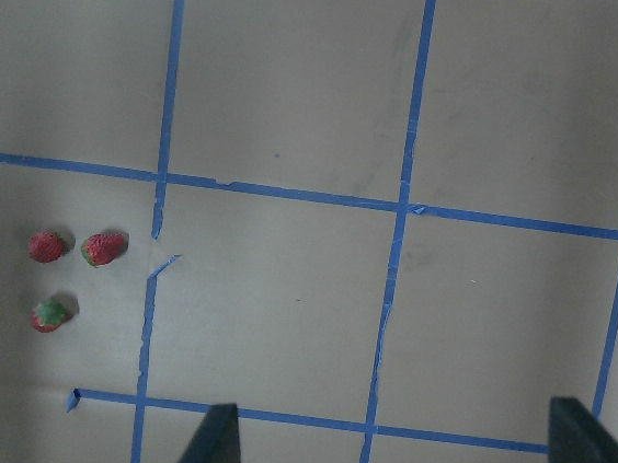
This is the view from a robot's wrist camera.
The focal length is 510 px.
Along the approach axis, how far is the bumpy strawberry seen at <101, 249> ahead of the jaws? about 331mm
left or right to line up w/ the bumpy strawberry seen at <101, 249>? left
